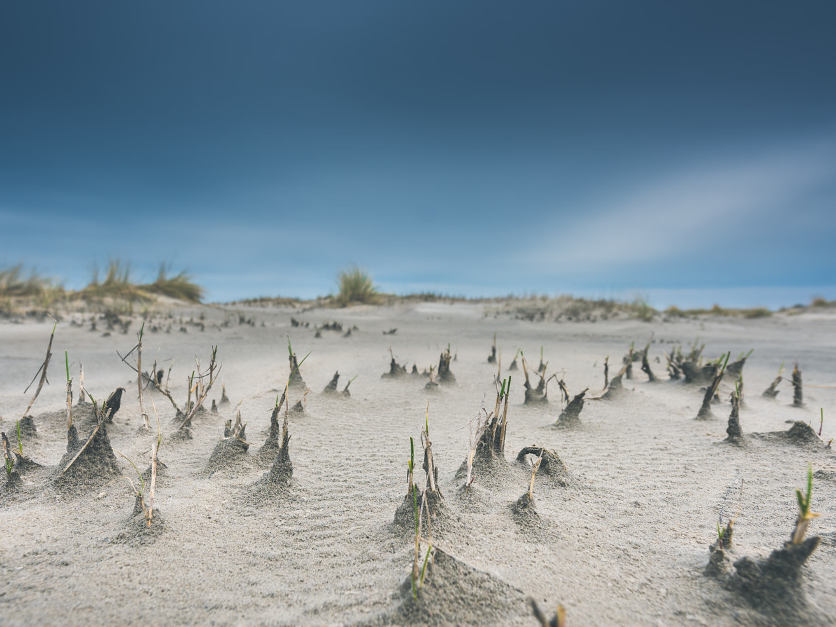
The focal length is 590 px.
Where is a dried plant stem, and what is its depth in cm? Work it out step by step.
Location: (41, 372)
Edge pixels: (27, 415), (56, 323)
Size in pixels = √((56 - 27)² + (415 - 323)²) = 96 px
True size ≈ 20.5 cm
Distance from the camera = focal length × true size / size in pixels = 590 × 20.5 / 96 = 126.0 cm
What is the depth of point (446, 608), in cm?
61.1
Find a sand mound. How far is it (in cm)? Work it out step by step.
Location: (456, 599)
Edge pixels: (398, 600), (524, 596)
Size in pixels = √((524 - 398)² + (600 - 596)²) = 126 px
True size ≈ 13.3 cm
Distance from the camera = focal length × true size / size in pixels = 590 × 13.3 / 126 = 62.3 cm
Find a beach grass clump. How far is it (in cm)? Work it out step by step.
Location: (780, 566)
Edge pixels: (759, 609), (811, 466)
Size in pixels = √((811 - 759)² + (609 - 466)²) = 152 px
True size ≈ 16.0 cm
Distance from the camera = focal length × true size / size in pixels = 590 × 16.0 / 152 = 62.1 cm
